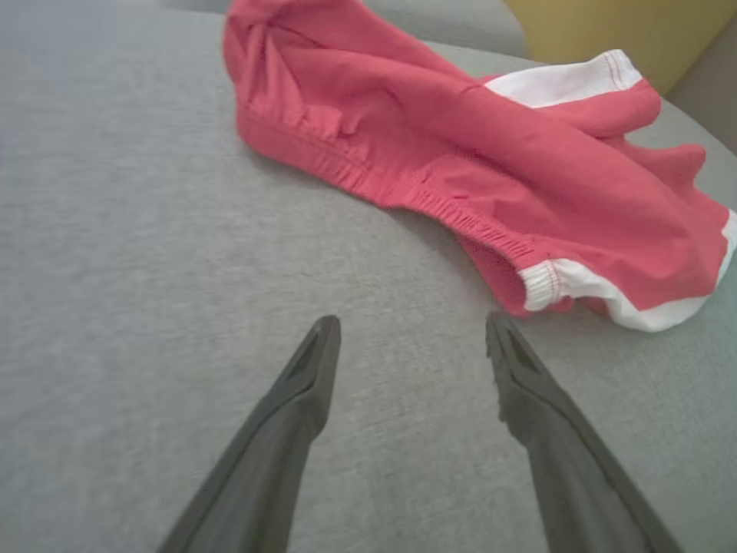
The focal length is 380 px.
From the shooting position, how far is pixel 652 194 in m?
0.18

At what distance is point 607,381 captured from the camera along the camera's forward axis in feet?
0.59

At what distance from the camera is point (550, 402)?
2.72 inches

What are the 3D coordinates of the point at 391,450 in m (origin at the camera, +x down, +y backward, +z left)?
(0.067, -0.141, -0.009)

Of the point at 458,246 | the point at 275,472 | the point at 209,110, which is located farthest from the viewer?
the point at 209,110

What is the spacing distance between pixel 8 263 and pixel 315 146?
5.17 inches

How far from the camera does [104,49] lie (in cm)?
25.0

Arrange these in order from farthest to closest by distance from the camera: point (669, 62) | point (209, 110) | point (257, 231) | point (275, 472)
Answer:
point (669, 62) → point (209, 110) → point (257, 231) → point (275, 472)

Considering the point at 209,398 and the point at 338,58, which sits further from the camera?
the point at 338,58

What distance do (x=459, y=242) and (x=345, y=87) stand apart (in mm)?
98

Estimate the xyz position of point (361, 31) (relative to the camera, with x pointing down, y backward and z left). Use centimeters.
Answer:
(-12.1, -19.0, 0.3)

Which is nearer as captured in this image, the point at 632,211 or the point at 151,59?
the point at 632,211

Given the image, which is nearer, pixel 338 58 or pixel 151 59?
pixel 338 58

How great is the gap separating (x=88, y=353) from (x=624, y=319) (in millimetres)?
233

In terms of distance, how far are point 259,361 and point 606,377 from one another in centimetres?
16.9

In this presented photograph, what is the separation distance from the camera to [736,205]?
1.138 ft

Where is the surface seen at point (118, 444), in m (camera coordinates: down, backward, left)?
(0.054, -0.125, 0.080)

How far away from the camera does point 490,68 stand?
38.2cm

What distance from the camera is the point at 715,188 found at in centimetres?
35.5

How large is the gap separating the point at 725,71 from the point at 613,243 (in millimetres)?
788

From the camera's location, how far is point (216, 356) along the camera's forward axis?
14.6 cm

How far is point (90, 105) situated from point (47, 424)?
0.548 ft

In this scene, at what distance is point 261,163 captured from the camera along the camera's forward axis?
0.679 ft
